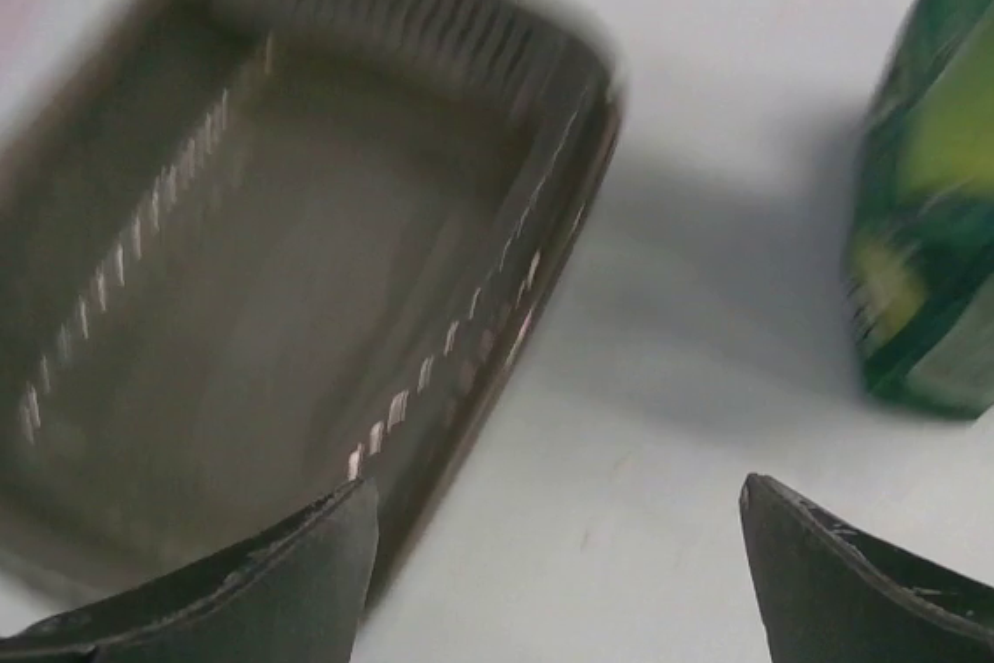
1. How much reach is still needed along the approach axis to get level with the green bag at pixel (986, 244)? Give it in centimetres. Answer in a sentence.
Projected onto the approach axis, the distance from the fingertips to the green bag at pixel (986, 244) comes to 11 centimetres.
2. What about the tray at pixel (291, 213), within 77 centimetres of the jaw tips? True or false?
true
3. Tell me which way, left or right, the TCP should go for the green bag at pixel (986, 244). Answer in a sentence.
Aligning the TCP with the green bag at pixel (986, 244) requires a shift to the right.
